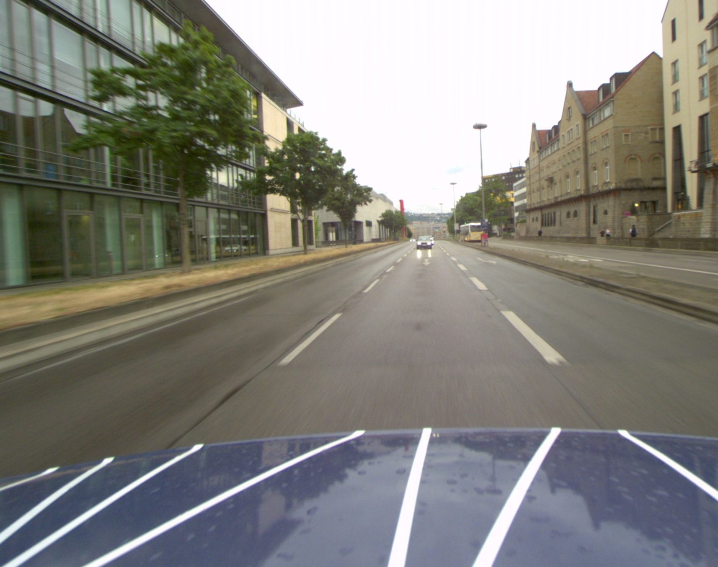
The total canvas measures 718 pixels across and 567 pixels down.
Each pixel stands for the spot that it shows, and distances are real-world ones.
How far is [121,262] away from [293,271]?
10.1 meters

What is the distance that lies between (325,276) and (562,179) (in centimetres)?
5116

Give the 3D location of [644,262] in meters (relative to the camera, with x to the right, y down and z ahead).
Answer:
(14.36, -0.94, 16.92)

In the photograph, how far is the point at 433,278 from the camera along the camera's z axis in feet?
46.1

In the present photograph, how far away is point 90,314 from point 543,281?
12.0 m

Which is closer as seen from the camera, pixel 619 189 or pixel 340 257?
pixel 340 257

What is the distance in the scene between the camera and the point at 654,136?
35.1 meters

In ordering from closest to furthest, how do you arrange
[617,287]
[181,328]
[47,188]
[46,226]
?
[181,328], [617,287], [47,188], [46,226]

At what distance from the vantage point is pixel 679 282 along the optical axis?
33.4 ft

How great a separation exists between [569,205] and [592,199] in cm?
686

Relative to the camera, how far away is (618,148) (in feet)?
118

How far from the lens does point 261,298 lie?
11.4 metres

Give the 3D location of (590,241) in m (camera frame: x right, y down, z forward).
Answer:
(24.12, -4.17, 35.84)

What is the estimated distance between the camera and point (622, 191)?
36.1m

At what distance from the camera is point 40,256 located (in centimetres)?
2549

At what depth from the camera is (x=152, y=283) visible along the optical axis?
14.1m

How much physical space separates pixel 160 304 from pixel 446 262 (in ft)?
49.6

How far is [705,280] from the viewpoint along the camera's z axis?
34.4ft

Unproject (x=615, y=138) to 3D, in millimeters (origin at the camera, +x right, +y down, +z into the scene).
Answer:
(28098, -15722, 35976)

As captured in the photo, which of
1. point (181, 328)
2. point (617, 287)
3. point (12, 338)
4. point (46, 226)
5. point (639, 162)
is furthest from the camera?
point (639, 162)

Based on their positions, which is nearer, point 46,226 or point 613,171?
point 46,226

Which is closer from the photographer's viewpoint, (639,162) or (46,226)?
(46,226)

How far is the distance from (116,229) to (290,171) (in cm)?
1099
